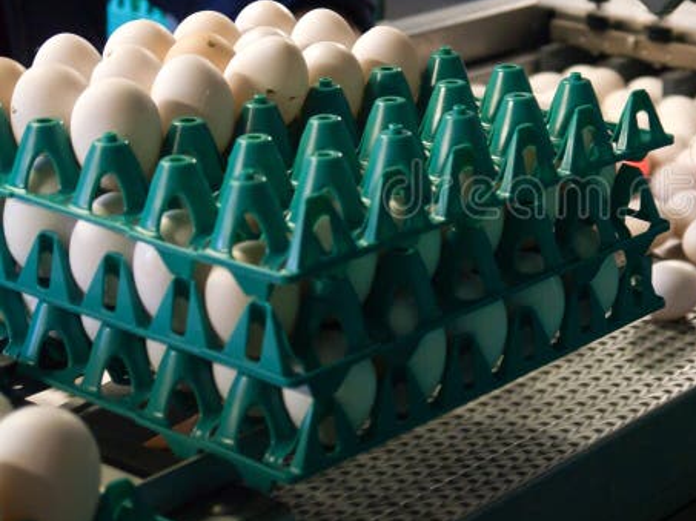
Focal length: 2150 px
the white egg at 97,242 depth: 100 centimeters
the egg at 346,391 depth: 98 centimeters
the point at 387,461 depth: 111 centimeters
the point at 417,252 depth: 99 centimeters
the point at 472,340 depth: 104 centimeters
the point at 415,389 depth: 101 centimeters
